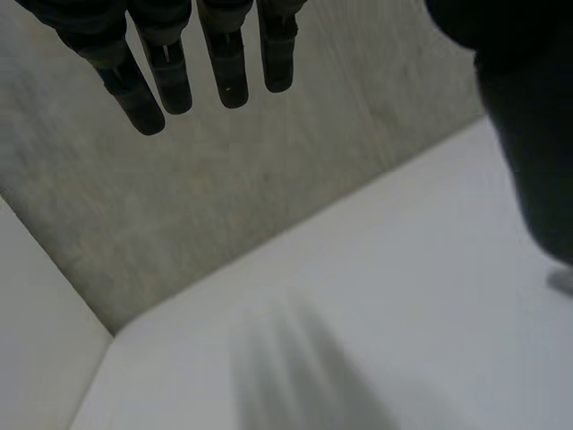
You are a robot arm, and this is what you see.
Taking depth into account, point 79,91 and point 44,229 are 202 millimeters apart.
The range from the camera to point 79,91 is 489 millimeters.
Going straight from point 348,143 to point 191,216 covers 302 millimeters.
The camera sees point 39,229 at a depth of 497 millimeters.
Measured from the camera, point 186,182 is 551 millimeters away.
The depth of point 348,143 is 630 millimeters.
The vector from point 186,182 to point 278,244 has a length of 174 millimeters.
